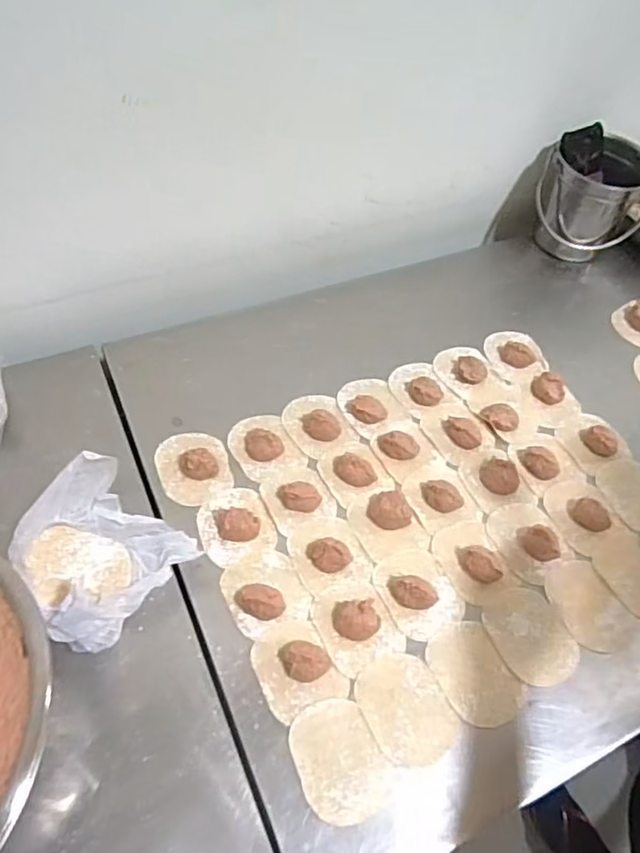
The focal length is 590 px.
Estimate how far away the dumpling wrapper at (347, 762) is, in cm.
49.3
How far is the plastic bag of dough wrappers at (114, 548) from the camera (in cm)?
52.5
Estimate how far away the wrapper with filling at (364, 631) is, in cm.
54.6
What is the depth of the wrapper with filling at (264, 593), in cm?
55.4
